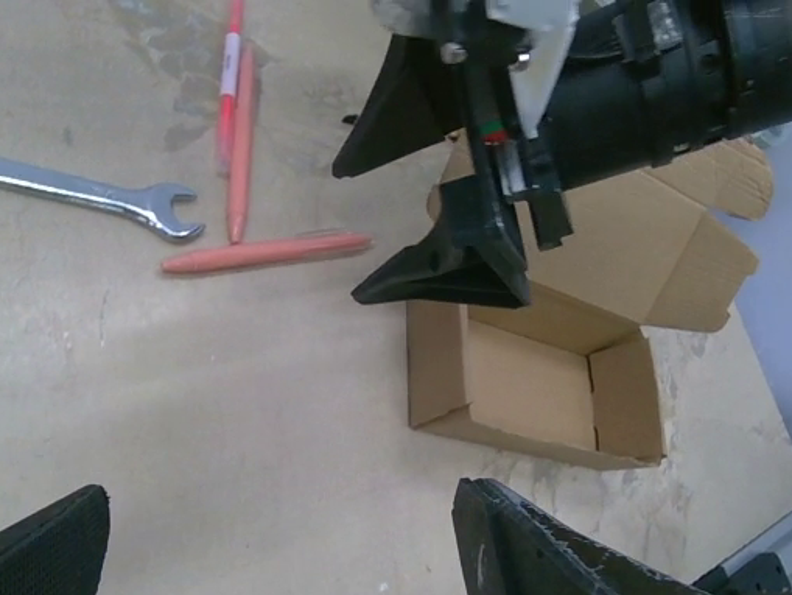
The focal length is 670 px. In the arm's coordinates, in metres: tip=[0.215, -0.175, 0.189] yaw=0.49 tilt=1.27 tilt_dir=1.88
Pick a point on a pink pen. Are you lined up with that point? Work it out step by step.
Pink pen: pixel (232, 45)
Going straight down, the gripper lands at: (99, 566)
Offset right in the picture ~ 0.036 m
Offset up in the picture ~ 0.313 m
Picture right, in the arm's axes = (cos(yaw), sin(yaw)) = (cos(0.49), sin(0.49)) = (0.882, 0.471)
Picture up, in the arm's axes = (-sin(yaw), cos(yaw)) = (-0.471, 0.882)
Move = offset right * picture right + offset up * picture up = 0.036 * (0.882, 0.471) + 0.313 * (-0.471, 0.882) = (-0.116, 0.293) m
Goal = tip + move = (0.215, -0.175) + (-0.116, 0.293) = (0.099, 0.118) m
Length of the move = sqrt((-0.116)**2 + 0.293**2) = 0.315 m
Lined up (within 0.02 m)? 0.315 >= 0.02, so no
